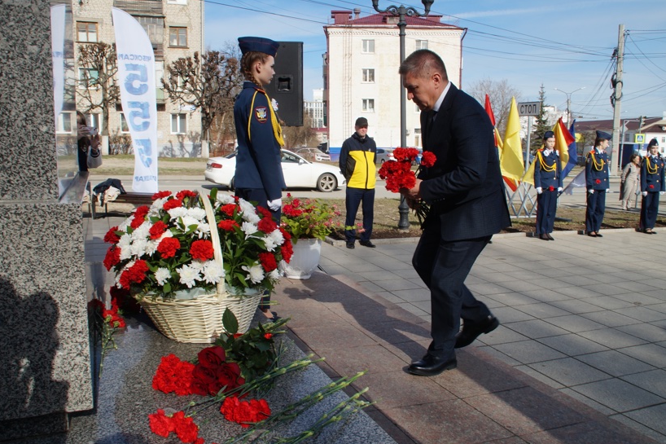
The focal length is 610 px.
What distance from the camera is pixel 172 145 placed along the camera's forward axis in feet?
159

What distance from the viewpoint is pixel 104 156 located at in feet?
125

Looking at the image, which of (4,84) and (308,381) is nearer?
(4,84)

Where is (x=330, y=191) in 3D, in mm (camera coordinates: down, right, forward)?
(-1123, -103, 21994)

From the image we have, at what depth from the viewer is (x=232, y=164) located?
826 inches

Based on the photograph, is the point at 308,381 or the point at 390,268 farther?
the point at 390,268

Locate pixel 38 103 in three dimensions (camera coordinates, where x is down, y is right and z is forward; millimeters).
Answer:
(-496, -1237, 2555)

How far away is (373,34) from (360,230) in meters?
47.3

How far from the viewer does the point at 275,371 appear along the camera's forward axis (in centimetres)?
309

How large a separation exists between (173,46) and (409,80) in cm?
4662

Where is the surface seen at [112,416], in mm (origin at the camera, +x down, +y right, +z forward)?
(868, -983, 2722)

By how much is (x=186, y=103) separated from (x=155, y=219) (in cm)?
4106

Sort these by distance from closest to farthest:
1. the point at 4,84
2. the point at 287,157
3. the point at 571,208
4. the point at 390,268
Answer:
the point at 4,84
the point at 390,268
the point at 571,208
the point at 287,157

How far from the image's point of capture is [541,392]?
3.56 metres

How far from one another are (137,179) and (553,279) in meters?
7.67

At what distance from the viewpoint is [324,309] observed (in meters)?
5.24

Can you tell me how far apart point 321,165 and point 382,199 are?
3.82 metres

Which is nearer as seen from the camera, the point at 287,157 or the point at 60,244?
the point at 60,244

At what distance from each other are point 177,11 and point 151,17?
2073 millimetres

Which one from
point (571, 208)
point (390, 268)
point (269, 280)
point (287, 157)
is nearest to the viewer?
point (269, 280)

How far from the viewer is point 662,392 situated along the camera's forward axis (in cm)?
412

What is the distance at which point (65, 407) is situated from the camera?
2.61m

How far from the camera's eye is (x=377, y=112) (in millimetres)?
54647
